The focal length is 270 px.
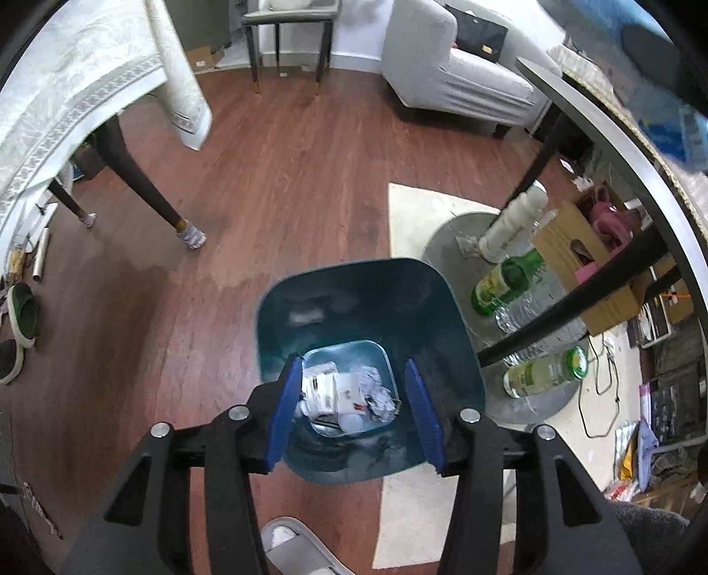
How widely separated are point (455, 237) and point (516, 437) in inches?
20.55

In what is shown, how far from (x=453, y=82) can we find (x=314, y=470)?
1.15 meters

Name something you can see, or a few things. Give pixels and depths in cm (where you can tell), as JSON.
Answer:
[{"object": "cardboard box", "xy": [589, 270]}, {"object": "wooden floor", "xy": [283, 186], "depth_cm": 71.8}, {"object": "teal trash bin", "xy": [372, 310], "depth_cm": 42.7}, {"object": "white bottle", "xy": [513, 221], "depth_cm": 41.8}, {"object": "green glass bottle", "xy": [505, 279]}, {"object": "pale rug", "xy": [421, 212], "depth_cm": 73.0}]

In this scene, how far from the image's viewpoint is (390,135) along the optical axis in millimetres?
894

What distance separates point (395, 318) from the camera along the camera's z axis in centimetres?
44.1

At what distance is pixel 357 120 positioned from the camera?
922mm

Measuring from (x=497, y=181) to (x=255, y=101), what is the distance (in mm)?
1083

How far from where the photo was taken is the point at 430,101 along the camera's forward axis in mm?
826

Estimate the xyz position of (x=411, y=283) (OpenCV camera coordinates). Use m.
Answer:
(0.076, -0.012, 0.344)

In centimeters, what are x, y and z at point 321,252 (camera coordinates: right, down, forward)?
(-7.1, -9.6, 63.8)

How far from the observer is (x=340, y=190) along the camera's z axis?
2.406 ft

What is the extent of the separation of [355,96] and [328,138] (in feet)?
1.41

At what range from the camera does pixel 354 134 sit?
87.0cm

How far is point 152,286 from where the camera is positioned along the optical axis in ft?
1.79

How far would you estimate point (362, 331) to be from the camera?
510 mm

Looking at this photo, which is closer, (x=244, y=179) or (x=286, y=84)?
(x=244, y=179)

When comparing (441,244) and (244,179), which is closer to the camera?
(441,244)

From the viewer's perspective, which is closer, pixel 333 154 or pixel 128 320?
pixel 128 320
